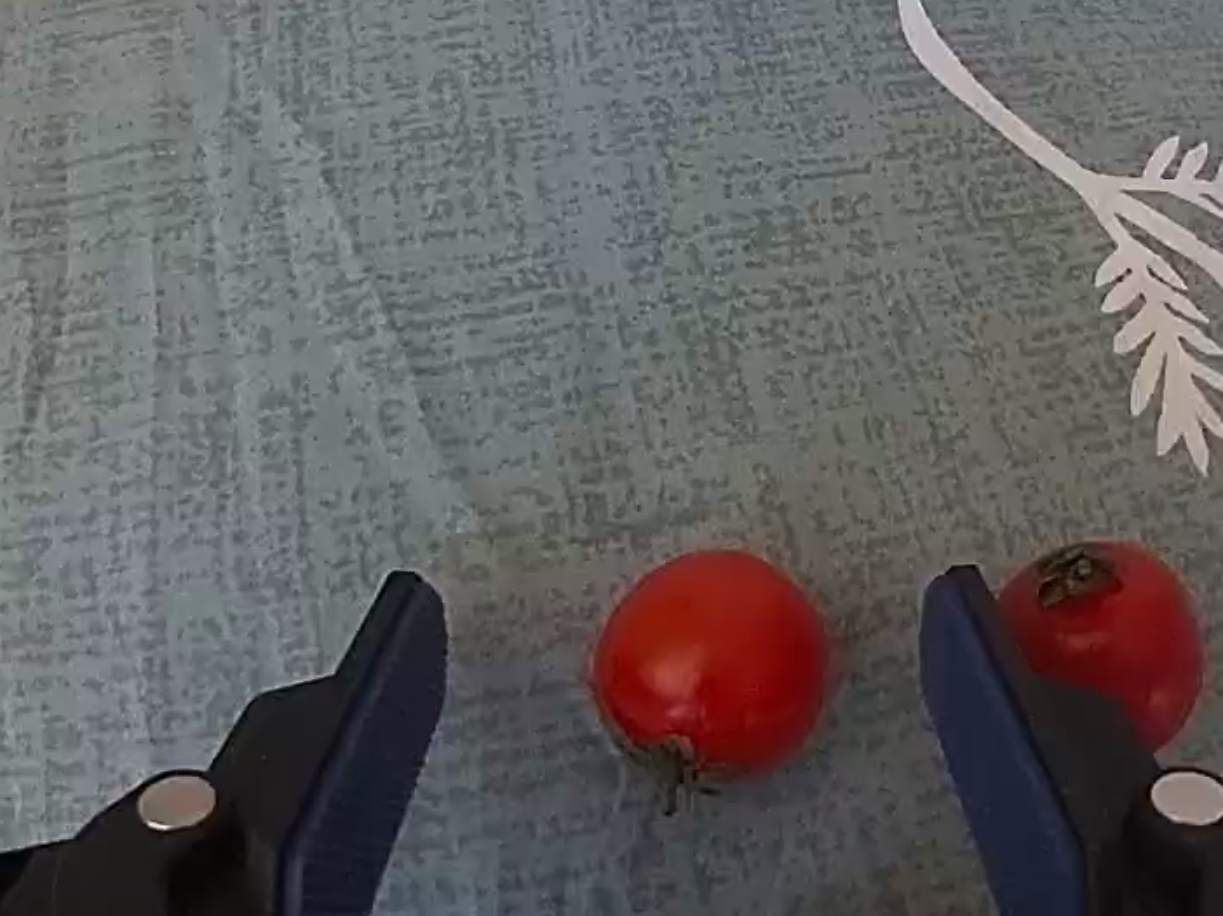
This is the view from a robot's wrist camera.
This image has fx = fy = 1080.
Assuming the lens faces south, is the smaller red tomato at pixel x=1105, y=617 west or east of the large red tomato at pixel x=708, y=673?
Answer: west
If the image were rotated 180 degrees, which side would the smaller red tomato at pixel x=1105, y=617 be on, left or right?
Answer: left
